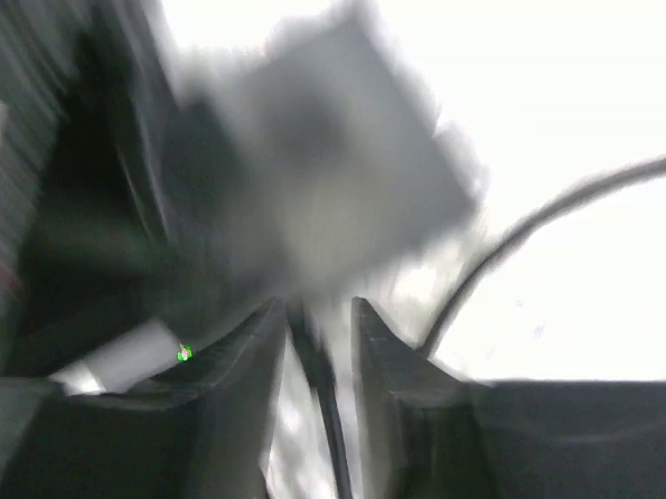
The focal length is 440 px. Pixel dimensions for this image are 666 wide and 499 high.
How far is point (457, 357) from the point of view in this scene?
18.8 cm

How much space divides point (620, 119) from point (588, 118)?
14 mm

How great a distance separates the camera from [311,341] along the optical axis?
7.49 inches

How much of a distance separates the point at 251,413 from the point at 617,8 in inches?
8.60

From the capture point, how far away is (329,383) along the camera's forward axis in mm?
190

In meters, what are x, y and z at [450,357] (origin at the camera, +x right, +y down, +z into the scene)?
(0.050, 0.046, 0.188)

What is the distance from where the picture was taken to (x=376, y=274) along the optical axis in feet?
0.623

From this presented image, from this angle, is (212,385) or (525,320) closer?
(212,385)

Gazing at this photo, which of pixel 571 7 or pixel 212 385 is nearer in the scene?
pixel 212 385

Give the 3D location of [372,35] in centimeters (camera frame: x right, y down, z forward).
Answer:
(1.7, -9.4, 19.3)

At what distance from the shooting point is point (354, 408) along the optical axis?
0.190 m

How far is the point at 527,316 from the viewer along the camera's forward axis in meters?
0.187

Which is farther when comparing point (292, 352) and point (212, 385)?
point (292, 352)

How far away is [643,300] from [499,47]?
0.409ft

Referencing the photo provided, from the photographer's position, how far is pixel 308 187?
18.9cm

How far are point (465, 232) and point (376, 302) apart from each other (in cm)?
4.9

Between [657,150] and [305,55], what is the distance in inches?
6.19

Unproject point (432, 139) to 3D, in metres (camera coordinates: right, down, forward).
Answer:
(0.043, -0.048, 0.191)

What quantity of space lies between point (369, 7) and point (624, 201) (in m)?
0.138

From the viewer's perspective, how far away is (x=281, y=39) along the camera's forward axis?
195 millimetres

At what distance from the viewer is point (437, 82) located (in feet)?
0.628
